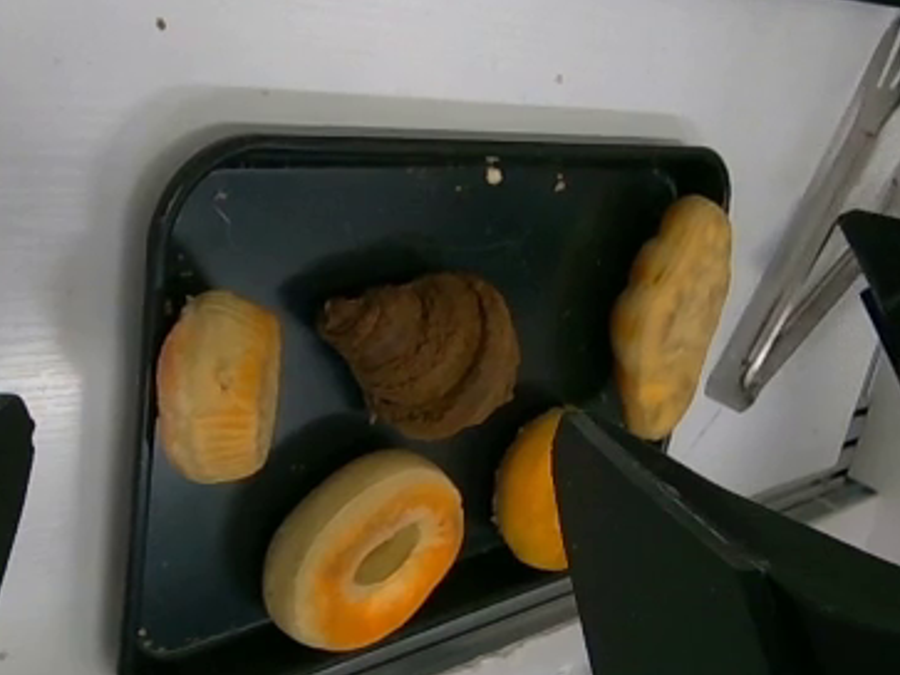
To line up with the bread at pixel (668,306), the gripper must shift right.
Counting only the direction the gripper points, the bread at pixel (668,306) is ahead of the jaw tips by 23.4 centimeters.
